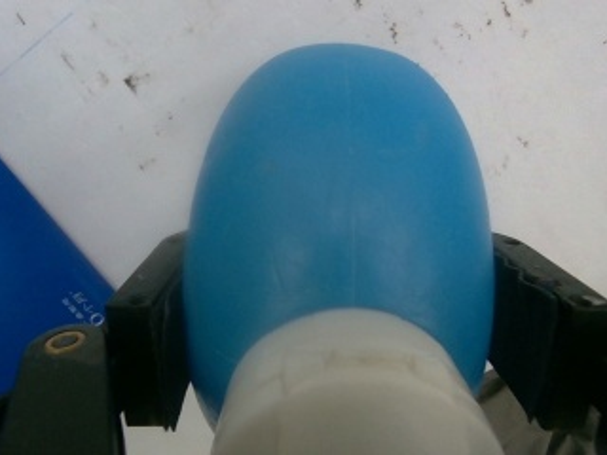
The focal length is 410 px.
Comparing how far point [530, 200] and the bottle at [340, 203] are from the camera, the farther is point [530, 200].
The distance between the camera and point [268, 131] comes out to 8cm.
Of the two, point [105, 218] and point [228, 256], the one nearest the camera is point [228, 256].
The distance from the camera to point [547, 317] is 8cm.
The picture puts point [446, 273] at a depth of 8cm.
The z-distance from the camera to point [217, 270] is 8cm.
